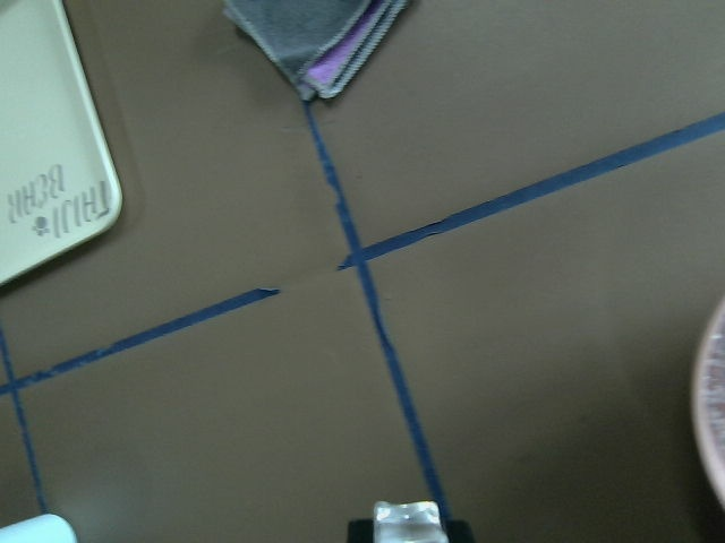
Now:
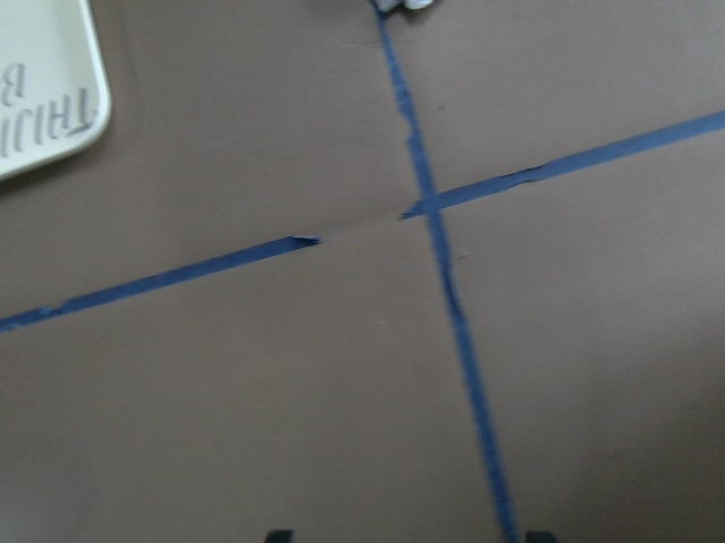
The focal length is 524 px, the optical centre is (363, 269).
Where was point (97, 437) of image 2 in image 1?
[343, 430]
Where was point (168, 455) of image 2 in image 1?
[401, 437]
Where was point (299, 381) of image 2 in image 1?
[497, 361]
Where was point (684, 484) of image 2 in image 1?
out of view
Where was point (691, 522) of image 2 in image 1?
out of view
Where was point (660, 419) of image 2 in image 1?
out of view
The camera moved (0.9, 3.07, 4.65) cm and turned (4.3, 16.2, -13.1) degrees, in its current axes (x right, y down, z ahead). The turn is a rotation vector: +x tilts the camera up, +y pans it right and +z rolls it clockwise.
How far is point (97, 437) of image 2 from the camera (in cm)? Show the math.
Same point in image 1: (343, 430)
Lens distortion: small
With the camera's turn undone = (343, 430) rotated by (-4.3, -16.2, 13.1) degrees = (142, 458)
Shift in x = 142 − 97 = 45 px
Pixels from centre = 142 − 363 = -221 px
Depth = (focal length × move right − pixels from centre × move ahead) ÷ shift = (524 × 0.9 − (-221) × 4.65) ÷ 45 = (471.6 − (-1027.65)) ÷ 45 = 1499.25 ÷ 45 = 33.3 cm
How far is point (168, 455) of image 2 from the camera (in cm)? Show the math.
Same point in image 1: (401, 437)
Lens distortion: small
With the camera's turn undone = (401, 437) rotated by (-4.3, -16.2, 13.1) degrees = (205, 474)
Shift in x = 205 − 168 = 37 px
Pixels from centre = 205 − 363 = -158 px
Depth = (focal length × move right − pixels from centre × move ahead) ÷ shift = (524 × 0.9 − (-158) × 4.65) ÷ 37 = (471.6 − (-734.7)) ÷ 37 = 1206.3 ÷ 37 = 32.6 cm
